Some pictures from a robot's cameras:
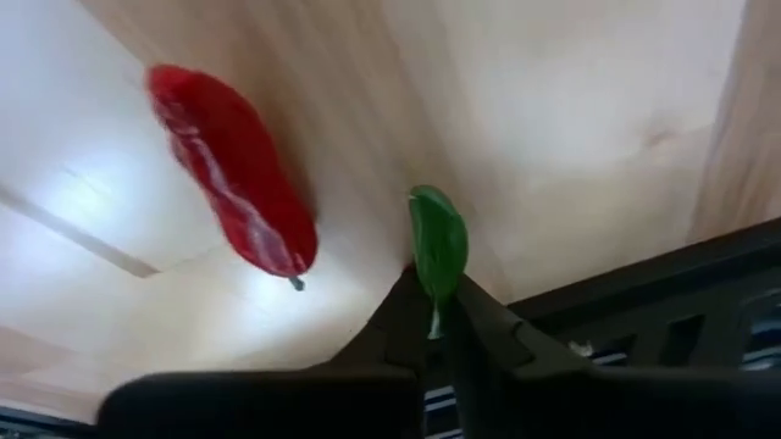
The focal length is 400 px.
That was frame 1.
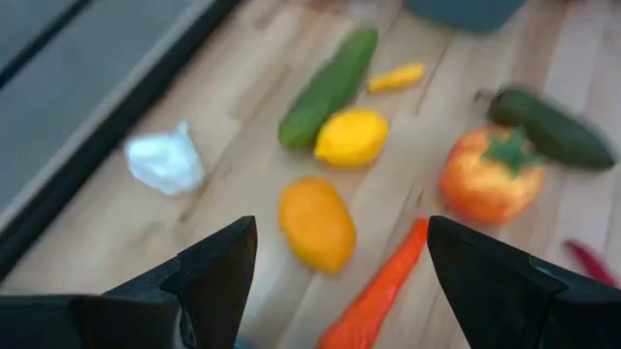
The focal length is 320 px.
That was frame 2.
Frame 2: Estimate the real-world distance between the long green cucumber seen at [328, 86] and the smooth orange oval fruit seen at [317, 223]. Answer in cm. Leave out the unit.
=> 13.3
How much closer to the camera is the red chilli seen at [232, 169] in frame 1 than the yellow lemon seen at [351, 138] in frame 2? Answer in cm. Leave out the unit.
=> 20.8
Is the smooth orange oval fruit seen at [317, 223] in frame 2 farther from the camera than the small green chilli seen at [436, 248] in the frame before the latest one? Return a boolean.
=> True
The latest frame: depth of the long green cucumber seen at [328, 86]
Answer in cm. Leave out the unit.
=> 29.2
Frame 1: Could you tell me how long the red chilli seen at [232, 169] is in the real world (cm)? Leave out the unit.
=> 4.1
